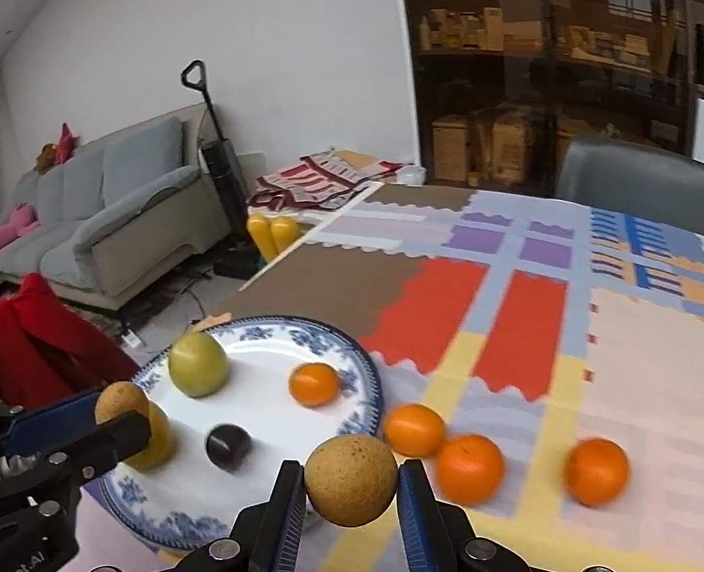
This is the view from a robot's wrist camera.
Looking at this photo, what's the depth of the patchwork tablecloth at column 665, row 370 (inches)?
That's 10.3 inches.
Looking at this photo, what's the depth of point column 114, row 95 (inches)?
That's 85.9 inches.
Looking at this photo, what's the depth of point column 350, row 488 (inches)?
That's 3.9 inches.
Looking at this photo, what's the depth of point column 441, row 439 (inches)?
That's 8.9 inches.
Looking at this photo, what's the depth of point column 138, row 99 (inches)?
That's 83.0 inches.
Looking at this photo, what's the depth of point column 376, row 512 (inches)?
That's 4.0 inches.
